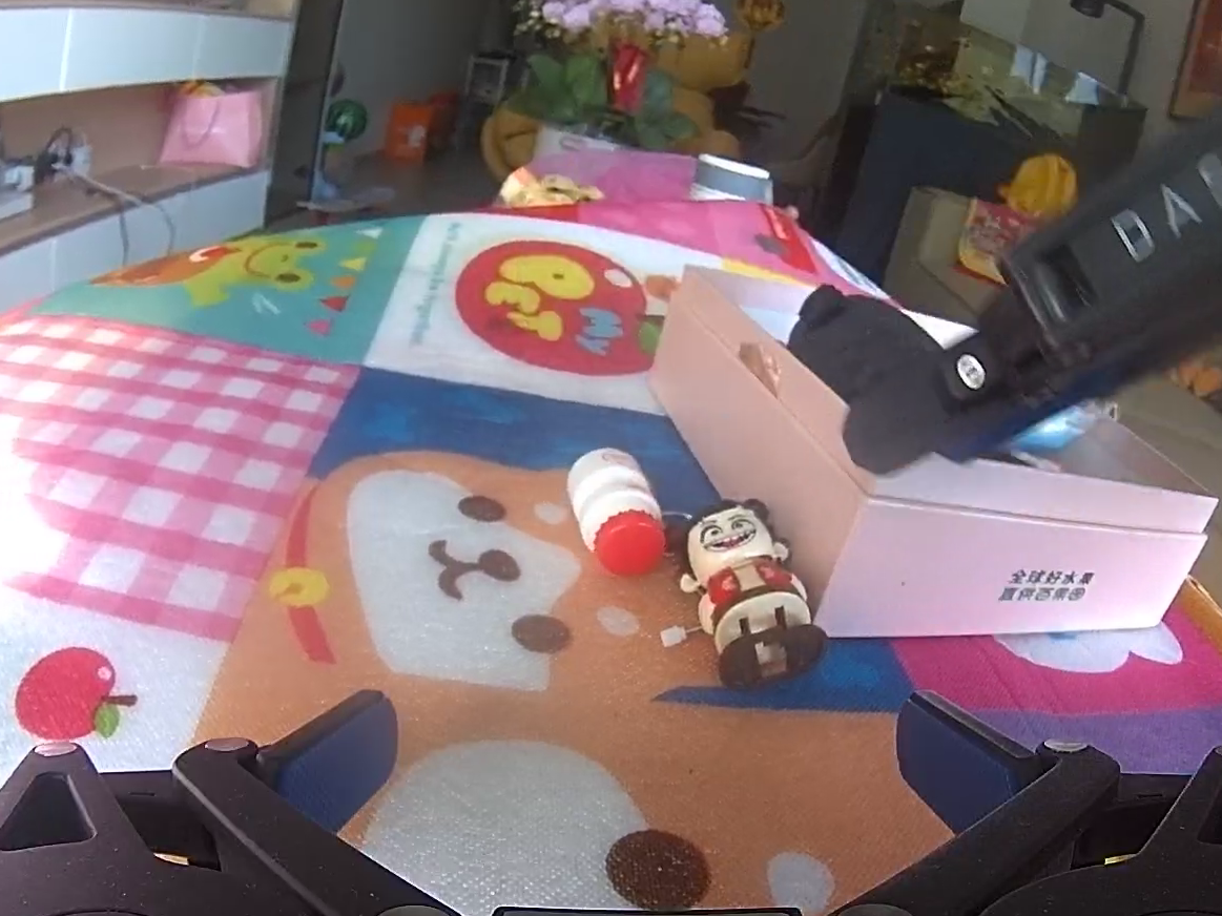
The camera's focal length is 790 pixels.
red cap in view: Yes.
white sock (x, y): Not in this picture.
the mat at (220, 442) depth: 25 centimeters.
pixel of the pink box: (956, 570)
